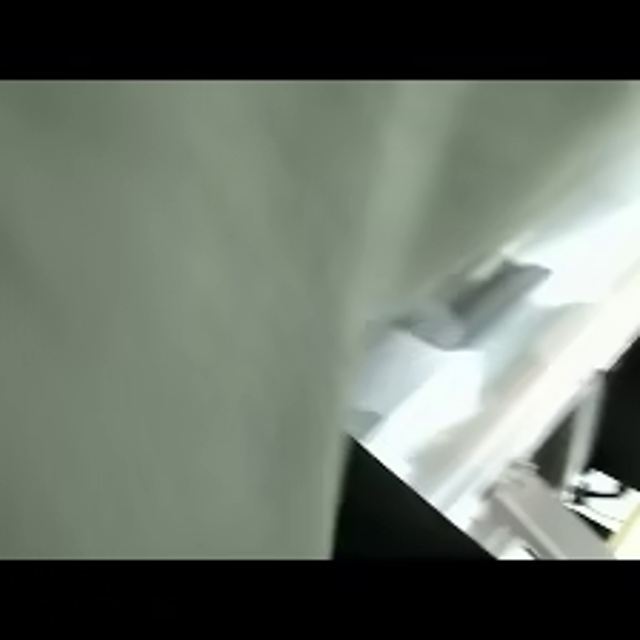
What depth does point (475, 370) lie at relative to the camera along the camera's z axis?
0.398m

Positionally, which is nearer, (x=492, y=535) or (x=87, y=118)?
(x=87, y=118)

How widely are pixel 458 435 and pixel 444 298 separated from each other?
10.7cm

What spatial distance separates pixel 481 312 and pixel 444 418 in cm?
6.5

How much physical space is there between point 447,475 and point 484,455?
0.031m

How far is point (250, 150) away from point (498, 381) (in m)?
0.268

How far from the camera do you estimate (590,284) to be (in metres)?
0.482

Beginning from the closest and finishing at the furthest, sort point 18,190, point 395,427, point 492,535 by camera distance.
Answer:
point 18,190
point 395,427
point 492,535

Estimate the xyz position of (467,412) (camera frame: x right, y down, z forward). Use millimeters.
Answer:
(101, 49, 413)

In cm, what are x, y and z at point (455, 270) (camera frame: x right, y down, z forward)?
(7.9, -3.1, 34.4)

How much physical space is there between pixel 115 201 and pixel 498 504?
312mm

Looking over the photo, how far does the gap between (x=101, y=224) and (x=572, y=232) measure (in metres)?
0.330

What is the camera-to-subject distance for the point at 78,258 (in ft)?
0.624

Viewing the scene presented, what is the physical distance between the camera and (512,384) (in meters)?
0.442

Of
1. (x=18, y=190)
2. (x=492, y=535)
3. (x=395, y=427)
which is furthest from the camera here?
(x=492, y=535)

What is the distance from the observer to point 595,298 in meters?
0.497

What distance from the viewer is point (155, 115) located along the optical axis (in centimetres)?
18.9

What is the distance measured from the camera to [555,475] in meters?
0.545

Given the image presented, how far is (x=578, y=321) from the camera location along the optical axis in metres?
0.482

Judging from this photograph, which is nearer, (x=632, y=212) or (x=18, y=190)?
(x=18, y=190)

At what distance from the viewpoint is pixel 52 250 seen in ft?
0.602

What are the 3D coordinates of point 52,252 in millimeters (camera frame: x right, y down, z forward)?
(-66, -21, 184)

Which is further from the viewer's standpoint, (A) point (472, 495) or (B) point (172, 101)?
(A) point (472, 495)
